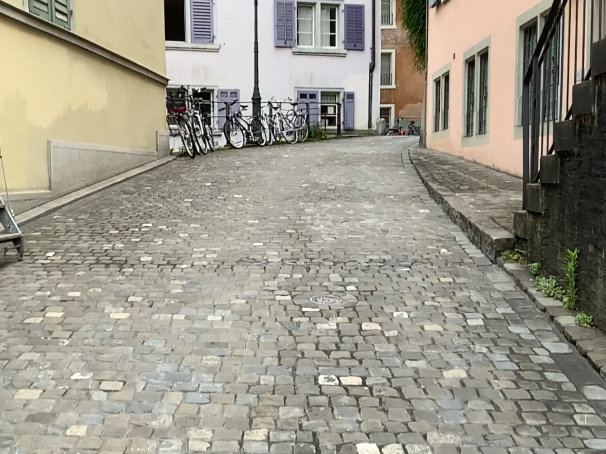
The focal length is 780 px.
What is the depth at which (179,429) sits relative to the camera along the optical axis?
2.87 meters

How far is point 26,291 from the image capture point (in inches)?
179

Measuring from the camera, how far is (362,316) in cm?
420

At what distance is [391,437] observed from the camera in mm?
2877

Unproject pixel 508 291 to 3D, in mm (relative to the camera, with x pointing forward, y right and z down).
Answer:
(4783, 1227, 383)

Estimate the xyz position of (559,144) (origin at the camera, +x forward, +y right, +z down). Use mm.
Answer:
(4429, 1410, -455)

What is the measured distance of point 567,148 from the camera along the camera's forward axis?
4.33 m

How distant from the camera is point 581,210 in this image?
4.12m

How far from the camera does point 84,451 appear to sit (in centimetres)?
267

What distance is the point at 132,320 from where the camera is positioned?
4.05m

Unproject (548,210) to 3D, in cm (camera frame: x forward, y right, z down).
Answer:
(466, 142, -10)

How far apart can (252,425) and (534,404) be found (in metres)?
1.14

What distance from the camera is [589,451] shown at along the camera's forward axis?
2837mm

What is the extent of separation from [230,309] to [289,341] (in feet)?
1.96
